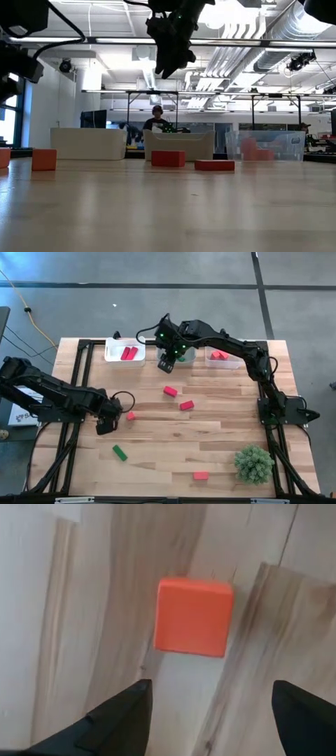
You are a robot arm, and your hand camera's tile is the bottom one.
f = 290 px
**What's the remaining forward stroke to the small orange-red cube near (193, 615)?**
2 centimeters

